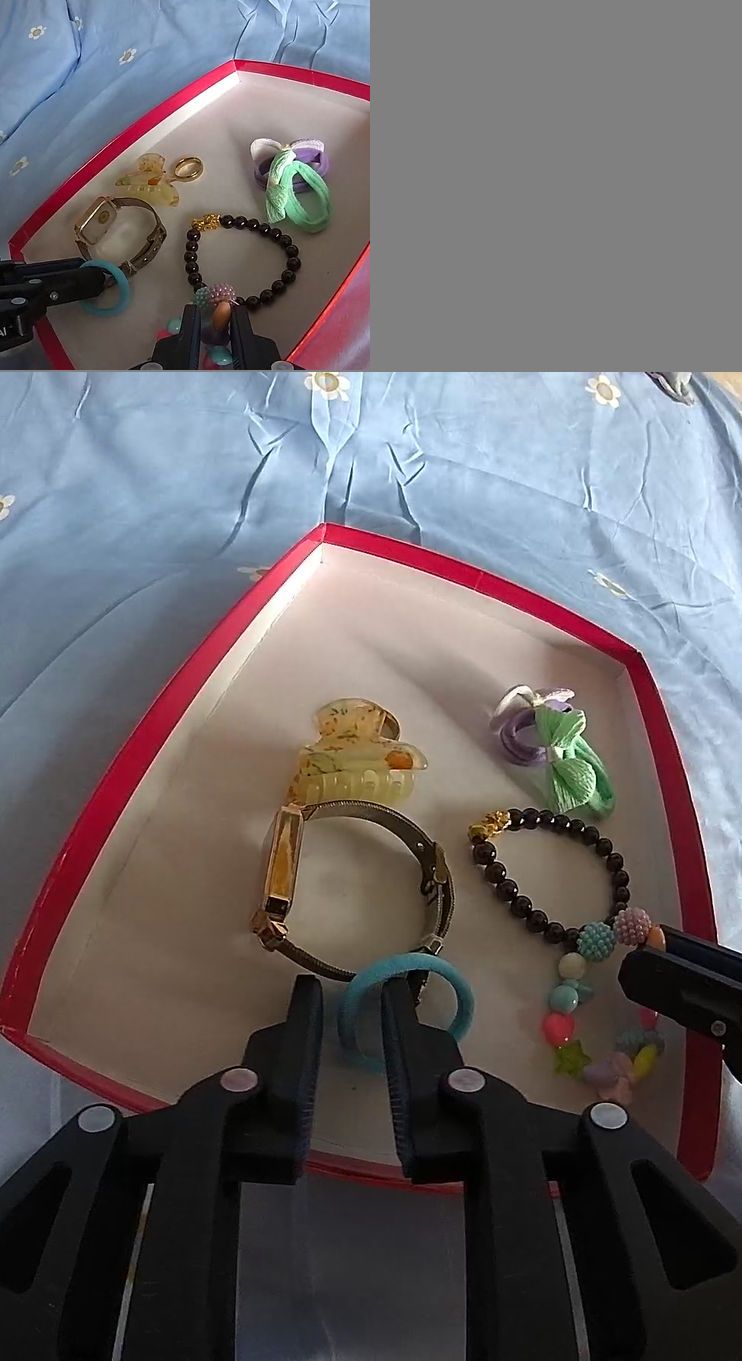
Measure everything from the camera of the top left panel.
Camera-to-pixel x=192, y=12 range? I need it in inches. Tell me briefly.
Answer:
Roughly 18.3 inches.
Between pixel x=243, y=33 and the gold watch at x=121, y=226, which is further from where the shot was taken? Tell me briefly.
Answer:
Probably pixel x=243, y=33.
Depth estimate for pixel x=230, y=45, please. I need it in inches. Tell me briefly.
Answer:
Roughly 16.7 inches from the viewpoint.
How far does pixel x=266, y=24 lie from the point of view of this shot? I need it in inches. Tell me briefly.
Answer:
About 15.7 inches from the camera.
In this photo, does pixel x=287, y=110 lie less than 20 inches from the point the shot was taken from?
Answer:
Yes
